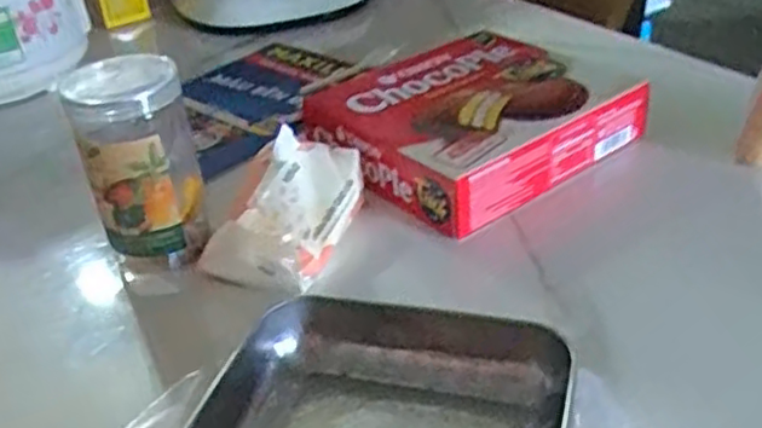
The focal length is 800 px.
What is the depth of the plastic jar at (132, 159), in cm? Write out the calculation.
Edges: (99, 60), (176, 291)
Real span ≈ 19.1 cm
Span in the image = √((176 - 99)² + (291 - 60)²) = 243 px
Depth = focal length · real span / span in the image = 800 · 19.1 / 243 = 62.9 cm
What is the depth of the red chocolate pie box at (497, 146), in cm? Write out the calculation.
Edges: (370, 190), (643, 79)
Real span ≈ 27.7 cm
Span in the image = √((643 - 370)² + (190 - 79)²) = 295 px
Depth = focal length · real span / span in the image = 800 · 27.7 / 295 = 75.1 cm
